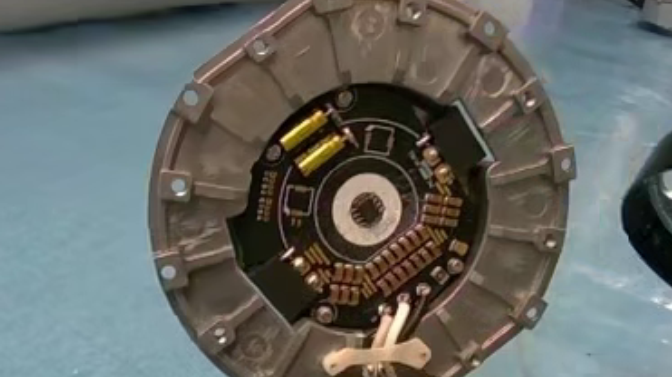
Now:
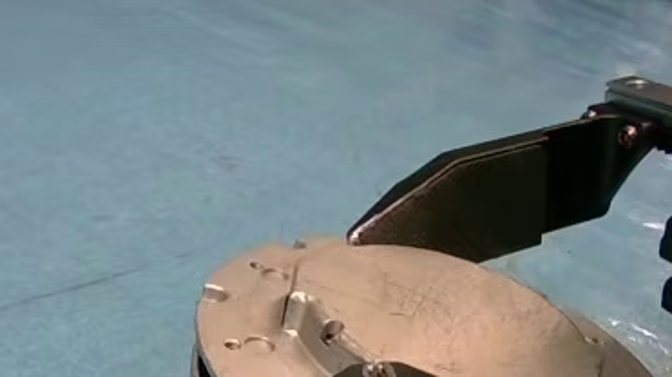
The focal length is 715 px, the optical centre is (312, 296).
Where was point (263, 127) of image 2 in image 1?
hidden
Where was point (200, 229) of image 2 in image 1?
[185, 376]
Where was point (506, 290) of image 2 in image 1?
out of view
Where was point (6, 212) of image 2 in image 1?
out of view
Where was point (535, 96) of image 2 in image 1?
hidden
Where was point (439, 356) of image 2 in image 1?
out of view
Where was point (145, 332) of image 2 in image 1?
out of view
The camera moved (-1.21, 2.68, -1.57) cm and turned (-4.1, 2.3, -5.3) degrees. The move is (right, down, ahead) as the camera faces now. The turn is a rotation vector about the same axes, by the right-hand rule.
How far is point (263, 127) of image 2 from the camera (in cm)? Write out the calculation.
In image 1: hidden, so can't triangulate
Depth ≈ 30.4 cm
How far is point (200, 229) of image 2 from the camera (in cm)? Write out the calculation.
In image 1: (185, 376)
Lens distortion: small
With the camera's turn undone = (185, 376) rotated by (4.1, -2.3, 5.3) degrees = (151, 312)
Shift in y = 312 - 229 = 83 px
Pixels from centre = 312 - 296 = 16 px
Depth = (focal length × move down - pixels from centre × move ahead) / shift = (715 × 2.68 - 16 × (-1.57)) / 83 = (1916.2 - (-25.12)) / 83 = 1941.32 / 83 = 23.4 cm
